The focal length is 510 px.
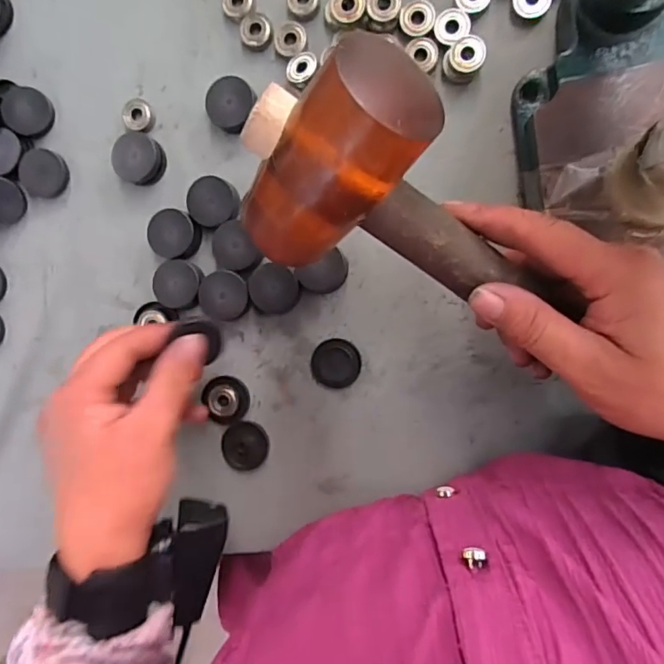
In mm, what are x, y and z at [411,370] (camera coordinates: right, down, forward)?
(52, 25, 338)

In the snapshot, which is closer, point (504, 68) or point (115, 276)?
point (504, 68)

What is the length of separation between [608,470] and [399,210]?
0.169 meters

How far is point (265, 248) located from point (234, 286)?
94mm

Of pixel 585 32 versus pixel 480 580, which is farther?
pixel 585 32

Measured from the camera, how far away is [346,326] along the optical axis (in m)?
0.344

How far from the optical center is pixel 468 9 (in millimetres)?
311

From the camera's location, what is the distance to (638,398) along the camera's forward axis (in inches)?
8.62

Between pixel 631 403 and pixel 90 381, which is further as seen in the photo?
pixel 90 381

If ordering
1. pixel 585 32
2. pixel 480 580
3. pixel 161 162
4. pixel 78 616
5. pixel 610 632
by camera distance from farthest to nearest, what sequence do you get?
pixel 161 162 → pixel 585 32 → pixel 78 616 → pixel 480 580 → pixel 610 632

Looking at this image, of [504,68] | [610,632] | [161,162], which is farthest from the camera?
[161,162]

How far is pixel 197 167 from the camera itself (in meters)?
0.351

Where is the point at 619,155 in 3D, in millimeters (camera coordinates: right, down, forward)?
(151, -92, 269)

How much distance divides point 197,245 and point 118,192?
70mm

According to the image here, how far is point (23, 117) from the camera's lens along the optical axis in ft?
1.187

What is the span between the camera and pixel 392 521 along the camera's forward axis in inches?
11.10

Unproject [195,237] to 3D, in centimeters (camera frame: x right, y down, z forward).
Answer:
(-9.3, -6.4, 34.8)

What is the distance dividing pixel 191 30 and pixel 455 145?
194mm

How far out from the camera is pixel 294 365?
35.0cm

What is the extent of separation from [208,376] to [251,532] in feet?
0.373

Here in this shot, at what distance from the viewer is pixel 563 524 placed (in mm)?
233

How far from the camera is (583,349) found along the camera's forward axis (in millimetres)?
224

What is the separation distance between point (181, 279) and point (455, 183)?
193mm
